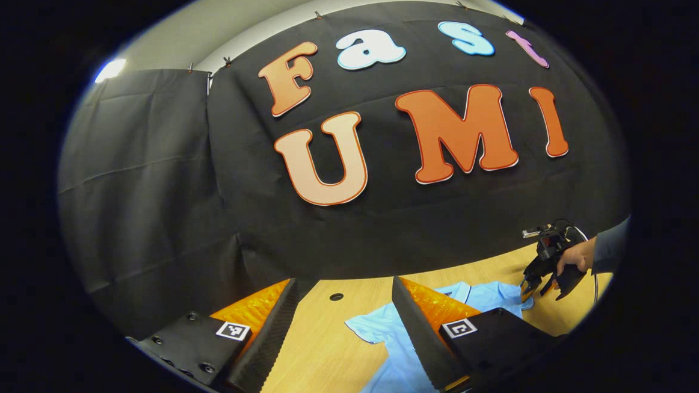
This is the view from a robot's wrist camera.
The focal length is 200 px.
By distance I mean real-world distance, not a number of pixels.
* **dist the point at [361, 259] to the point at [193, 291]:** 27 inches.
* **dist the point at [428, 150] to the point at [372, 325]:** 24 inches.
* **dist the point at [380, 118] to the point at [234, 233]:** 30 inches.
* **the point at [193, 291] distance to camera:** 17 inches.
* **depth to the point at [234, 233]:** 28 inches.
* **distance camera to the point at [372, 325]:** 17 inches.
